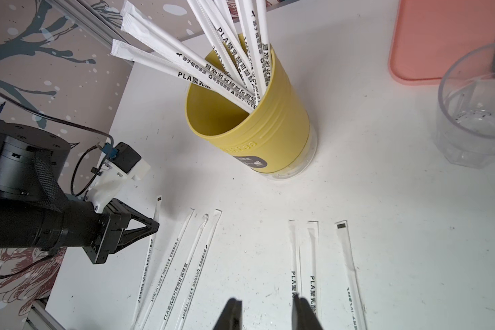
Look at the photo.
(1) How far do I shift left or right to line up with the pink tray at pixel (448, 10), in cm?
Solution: 24.3 centimetres to the right
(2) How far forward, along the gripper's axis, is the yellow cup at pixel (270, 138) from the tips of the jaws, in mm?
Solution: Around 174 millimetres
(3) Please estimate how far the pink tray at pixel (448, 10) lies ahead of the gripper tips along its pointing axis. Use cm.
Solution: Around 30.3 centimetres
